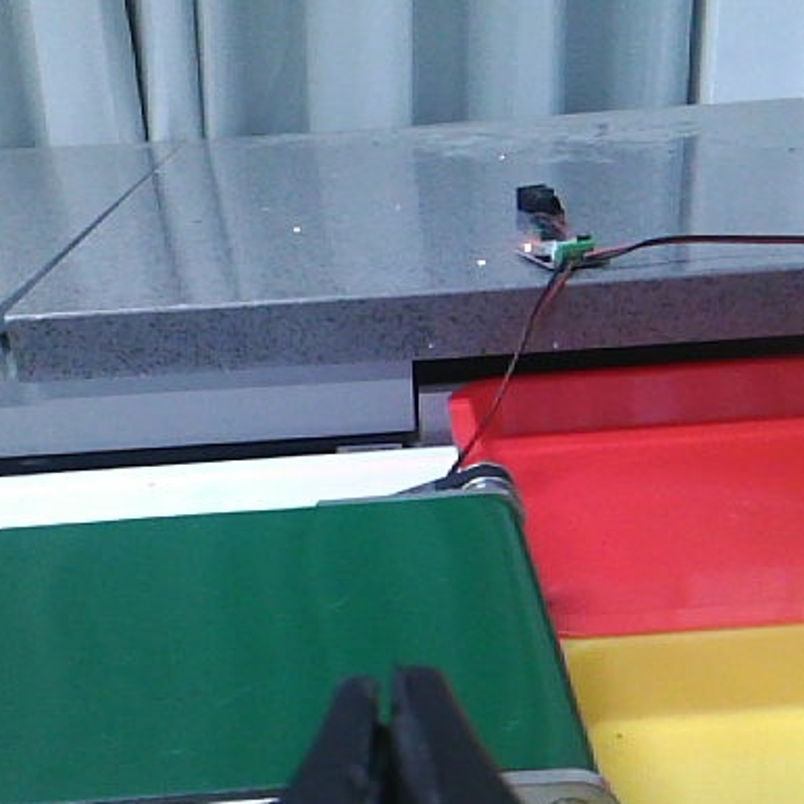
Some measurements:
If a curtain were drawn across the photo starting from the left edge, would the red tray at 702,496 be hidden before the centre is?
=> No
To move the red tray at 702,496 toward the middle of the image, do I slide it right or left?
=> Left
